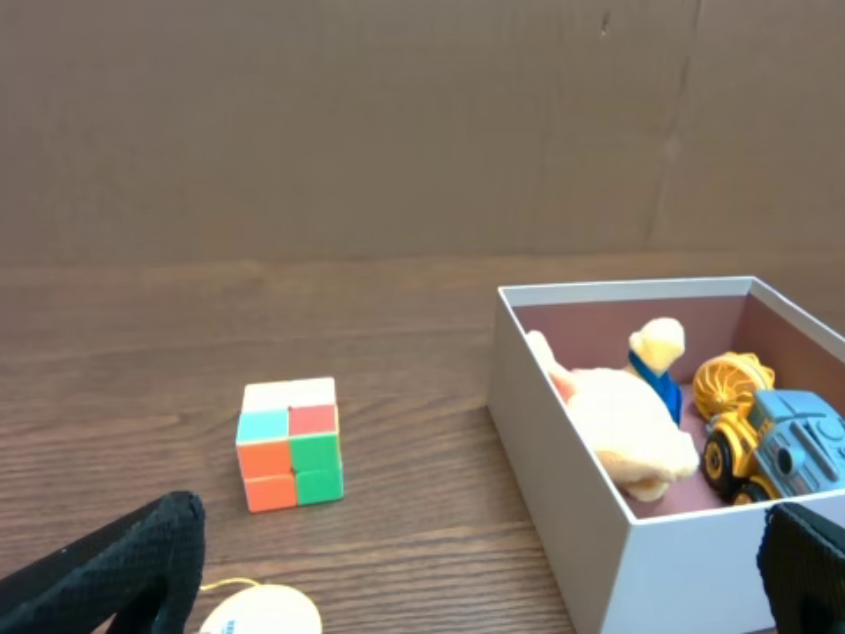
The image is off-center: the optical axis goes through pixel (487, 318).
[request] Estimate the camera-relative 3D coordinates of the yellow plush duck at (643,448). Units: cm. Axes: x right, y down, z forward.
[reply] (8.0, 6.6, 29.2)
